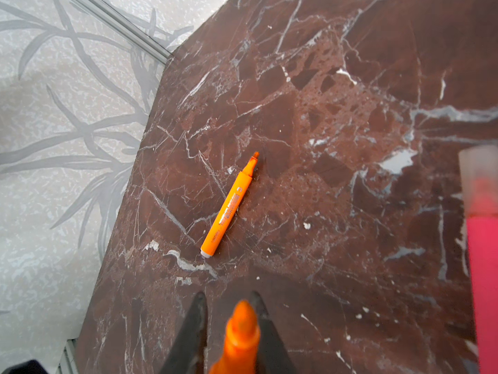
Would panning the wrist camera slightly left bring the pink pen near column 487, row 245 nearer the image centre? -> no
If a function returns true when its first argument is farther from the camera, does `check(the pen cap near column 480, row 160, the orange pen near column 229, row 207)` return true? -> no
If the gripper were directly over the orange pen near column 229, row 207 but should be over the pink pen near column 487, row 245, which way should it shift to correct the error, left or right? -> right
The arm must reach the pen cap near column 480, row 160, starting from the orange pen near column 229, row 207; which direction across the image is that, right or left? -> right
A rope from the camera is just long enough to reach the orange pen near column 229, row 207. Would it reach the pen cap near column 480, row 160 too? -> yes
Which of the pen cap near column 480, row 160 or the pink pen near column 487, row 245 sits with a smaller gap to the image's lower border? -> the pink pen
